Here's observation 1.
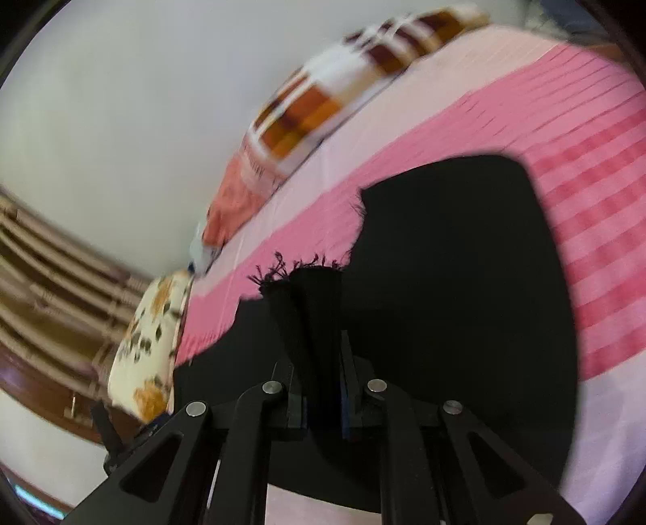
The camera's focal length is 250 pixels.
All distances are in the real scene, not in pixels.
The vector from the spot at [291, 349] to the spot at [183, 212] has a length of 89.3 cm.
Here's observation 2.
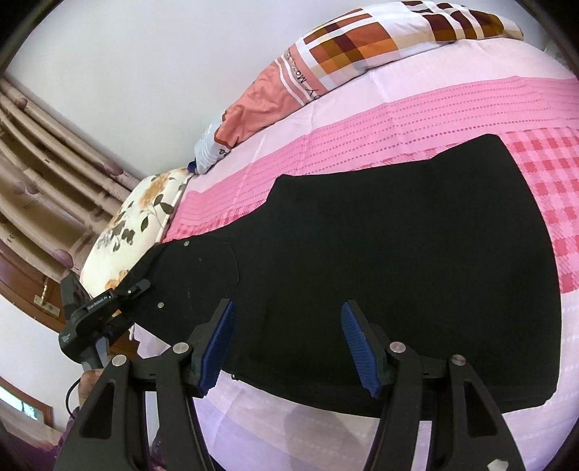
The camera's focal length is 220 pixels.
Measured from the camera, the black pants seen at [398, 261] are 15.0 cm away.
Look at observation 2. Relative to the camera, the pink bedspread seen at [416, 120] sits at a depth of 20.6 cm.
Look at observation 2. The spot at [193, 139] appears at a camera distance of 77.5 cm.
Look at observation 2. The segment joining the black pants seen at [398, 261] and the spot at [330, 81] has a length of 42.5 cm.
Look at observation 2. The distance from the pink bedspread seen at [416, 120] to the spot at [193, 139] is 83.5 cm.
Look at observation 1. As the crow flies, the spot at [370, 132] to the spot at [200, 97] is 47.3 cm.
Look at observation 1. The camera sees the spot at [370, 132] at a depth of 32.1 cm.
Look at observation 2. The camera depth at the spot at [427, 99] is 20.7 cm.
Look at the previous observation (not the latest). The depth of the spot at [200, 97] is 45.7 cm.
